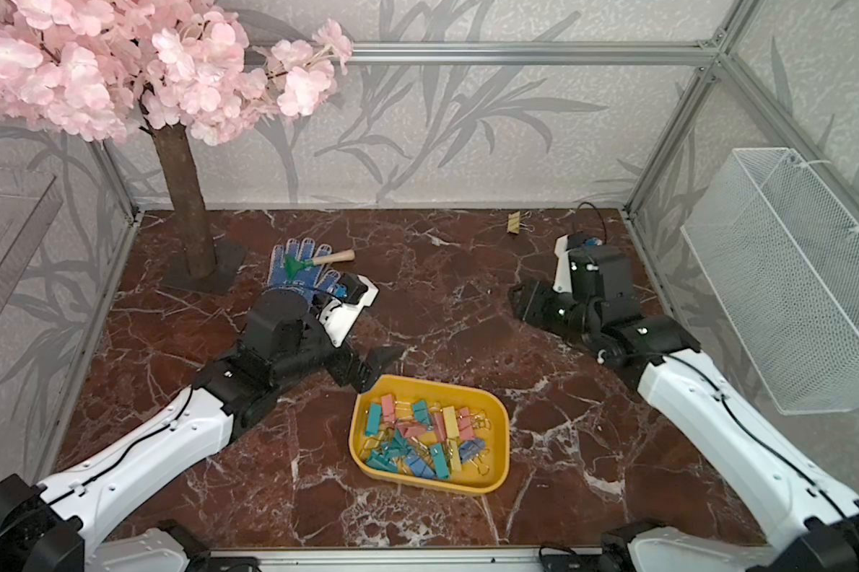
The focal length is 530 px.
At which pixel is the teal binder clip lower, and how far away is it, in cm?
(374, 418), 88.9 cm
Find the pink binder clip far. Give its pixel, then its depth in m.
(465, 414), 0.884 m
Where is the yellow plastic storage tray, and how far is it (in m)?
(444, 433), 0.873 m
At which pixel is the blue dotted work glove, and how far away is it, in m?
(317, 274), 1.111 m
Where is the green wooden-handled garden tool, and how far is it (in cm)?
(294, 265), 112.0 cm
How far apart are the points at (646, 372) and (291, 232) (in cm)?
80.3
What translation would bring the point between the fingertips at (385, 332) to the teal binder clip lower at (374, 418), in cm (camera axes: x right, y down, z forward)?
-1.2, 16.1, 11.7
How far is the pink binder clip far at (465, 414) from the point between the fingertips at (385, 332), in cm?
23.6
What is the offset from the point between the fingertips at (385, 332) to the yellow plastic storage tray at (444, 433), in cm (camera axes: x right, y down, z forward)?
10.2, 18.1, 10.1
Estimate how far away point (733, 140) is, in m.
0.965
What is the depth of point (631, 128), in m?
1.122
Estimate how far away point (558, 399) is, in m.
0.939
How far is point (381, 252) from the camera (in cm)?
115.8
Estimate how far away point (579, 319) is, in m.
0.655
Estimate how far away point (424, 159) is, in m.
1.183
